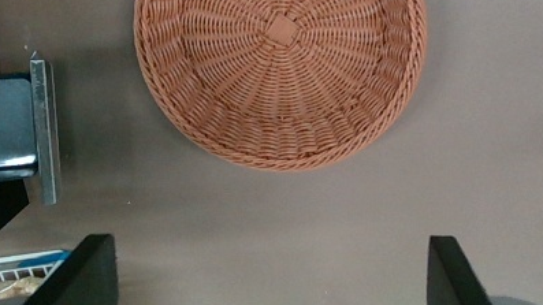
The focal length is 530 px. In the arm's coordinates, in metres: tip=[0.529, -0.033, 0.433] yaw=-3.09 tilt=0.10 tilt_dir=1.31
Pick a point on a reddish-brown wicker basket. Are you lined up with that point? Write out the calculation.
Reddish-brown wicker basket: at (279, 25)
Where the gripper would land: (313, 22)
Offset right in the image: about -0.036 m
Offset up in the image: about -0.002 m
Image right, in the arm's axes = (cos(yaw), sin(yaw)) = (cos(-3.09), sin(-3.09)) = (-0.999, -0.052)
Image up, in the arm's axes = (-sin(yaw), cos(yaw)) = (0.052, -0.999)
Move = offset right * image right + offset up * image up = -0.036 * (-0.999, -0.052) + (-0.002) * (0.052, -0.999) = (0.036, 0.004) m
Target = tip + move = (0.529, -0.033) + (0.036, 0.004) = (0.565, -0.029) m
Distance to move = sqrt(0.036^2 + 0.004^2) = 0.036 m
Lined up (within 0.02 m)? 0.036 >= 0.02, so no
